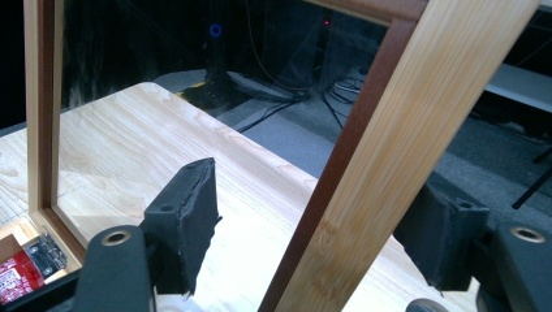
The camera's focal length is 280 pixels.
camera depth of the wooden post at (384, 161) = 2.9 in
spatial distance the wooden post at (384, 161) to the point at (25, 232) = 10.4 in
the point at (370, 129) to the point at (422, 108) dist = 0.5 in
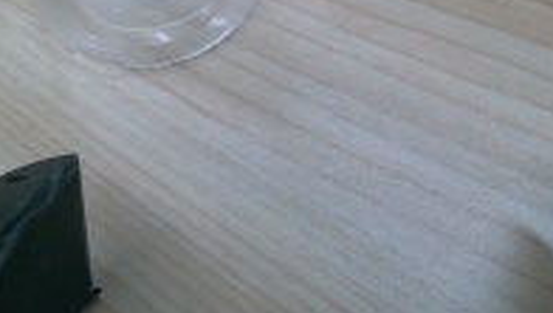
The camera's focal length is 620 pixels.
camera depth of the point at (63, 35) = 4.7 in
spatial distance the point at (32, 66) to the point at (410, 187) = 3.0 in
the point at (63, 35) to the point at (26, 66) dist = 0.4 in
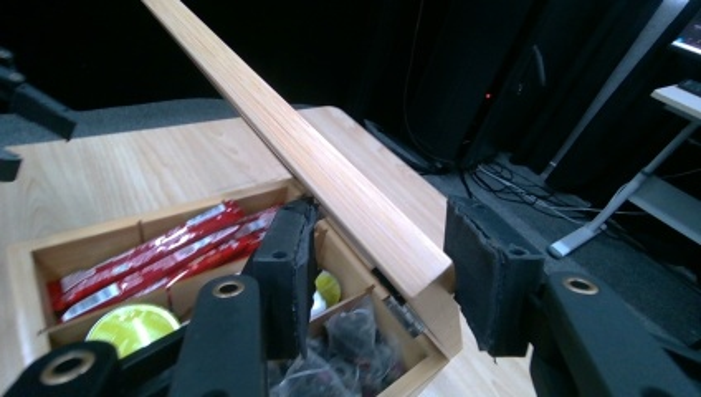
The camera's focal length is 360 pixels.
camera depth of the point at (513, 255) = 2.8 in
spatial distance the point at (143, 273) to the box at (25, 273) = 2.6 in
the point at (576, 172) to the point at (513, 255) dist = 86.2 in
